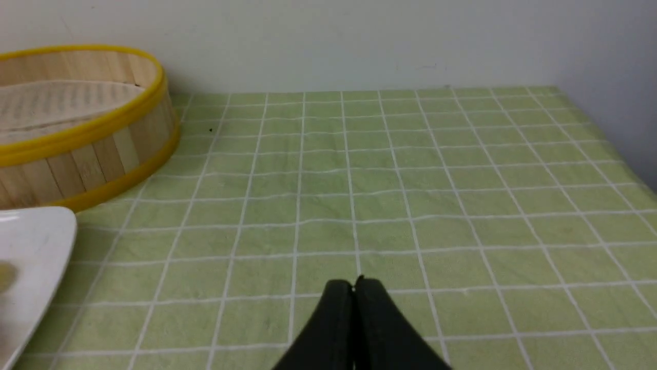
depth order pixel (x=431, y=302) vs pixel (x=406, y=150) - farther: Pixel (x=406, y=150)
straight-line distance pixel (x=486, y=133) to pixel (x=431, y=302): 26.3 centimetres
pixel (x=591, y=20) camera range: 56.4 centimetres
depth at pixel (x=228, y=233): 38.1 centimetres
front-most of pixel (x=486, y=133), pixel (x=246, y=259): Pixel (x=246, y=259)
distance from pixel (x=228, y=233) to pixel (x=143, y=45): 32.5 centimetres
camera-to-pixel (x=143, y=45) distance: 57.4 centimetres
